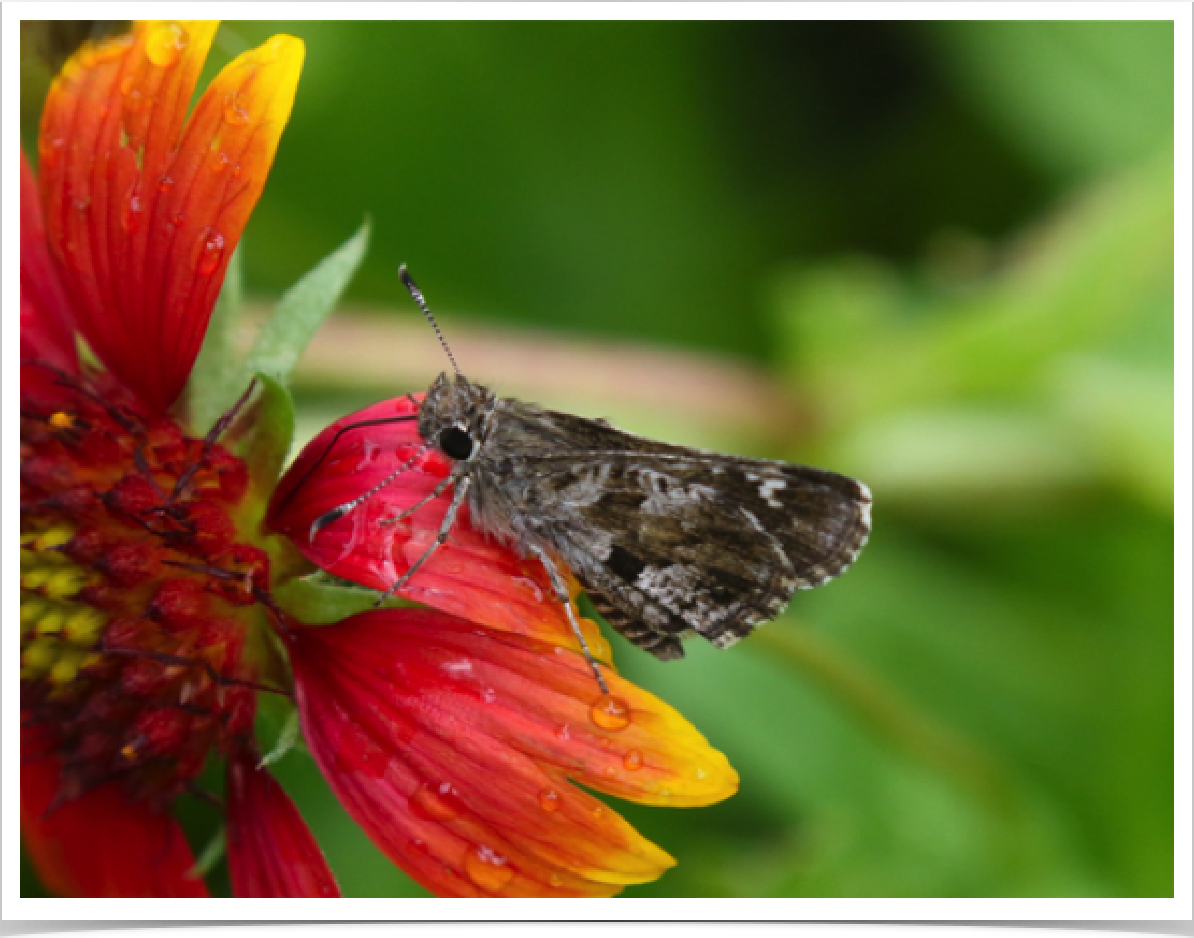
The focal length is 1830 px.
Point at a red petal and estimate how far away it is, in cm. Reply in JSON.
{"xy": [490, 753], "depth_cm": 6.3}
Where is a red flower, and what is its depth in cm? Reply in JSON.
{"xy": [223, 580], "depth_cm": 6.7}
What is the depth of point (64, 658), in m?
0.069
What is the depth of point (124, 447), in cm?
7.0
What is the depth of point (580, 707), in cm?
6.3
